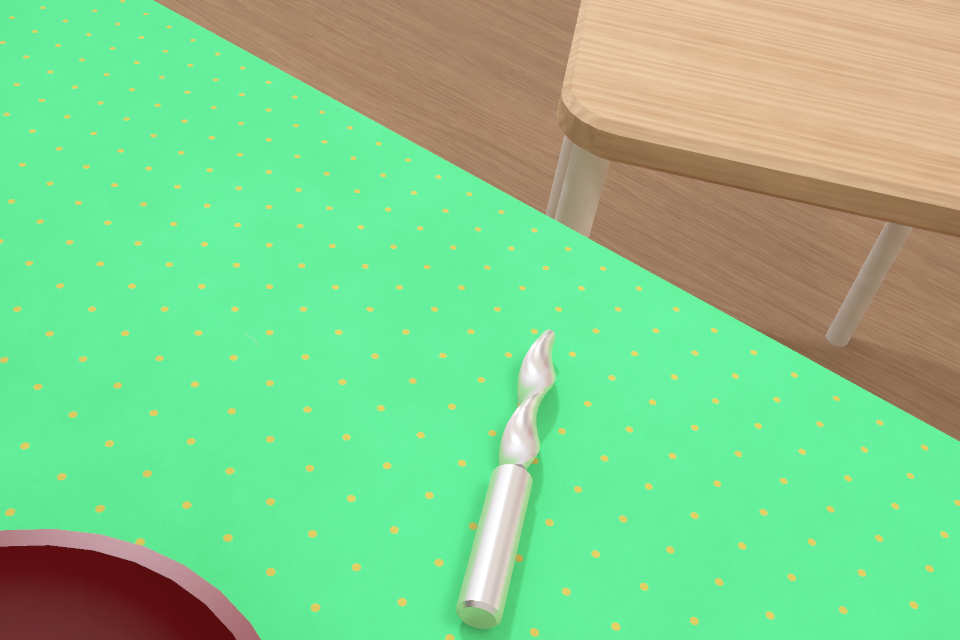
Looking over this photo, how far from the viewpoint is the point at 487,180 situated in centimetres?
138.1

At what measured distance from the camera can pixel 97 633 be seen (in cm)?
15.6

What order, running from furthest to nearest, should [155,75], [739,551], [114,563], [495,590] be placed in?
[155,75], [739,551], [495,590], [114,563]

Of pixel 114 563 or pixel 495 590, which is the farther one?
pixel 495 590

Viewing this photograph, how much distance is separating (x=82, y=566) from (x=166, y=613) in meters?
0.015

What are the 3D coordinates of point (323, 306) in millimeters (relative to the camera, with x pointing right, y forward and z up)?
(-37, 233, 3)

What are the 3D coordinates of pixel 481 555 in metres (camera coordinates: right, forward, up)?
(0.000, 0.180, -0.043)

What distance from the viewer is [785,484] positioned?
0.699 feet

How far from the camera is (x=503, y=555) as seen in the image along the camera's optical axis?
0.180 meters

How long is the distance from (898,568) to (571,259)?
10.8 cm

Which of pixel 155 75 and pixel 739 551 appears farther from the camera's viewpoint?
pixel 155 75

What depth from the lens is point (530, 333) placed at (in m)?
0.236

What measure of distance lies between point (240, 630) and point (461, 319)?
10.6 centimetres

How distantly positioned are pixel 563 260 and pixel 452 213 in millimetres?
33

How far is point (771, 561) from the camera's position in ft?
0.649

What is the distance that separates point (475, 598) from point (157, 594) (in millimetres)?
54

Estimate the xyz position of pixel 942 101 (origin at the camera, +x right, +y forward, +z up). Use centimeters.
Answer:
(34.9, 74.0, 16.5)

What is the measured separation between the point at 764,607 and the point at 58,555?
0.418 ft

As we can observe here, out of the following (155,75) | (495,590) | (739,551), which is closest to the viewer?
(495,590)

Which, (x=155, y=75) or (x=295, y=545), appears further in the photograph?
(x=155, y=75)

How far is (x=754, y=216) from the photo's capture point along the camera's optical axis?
1.412 meters

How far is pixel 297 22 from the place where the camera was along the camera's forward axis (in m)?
1.631

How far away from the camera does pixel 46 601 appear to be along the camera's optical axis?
0.155 meters
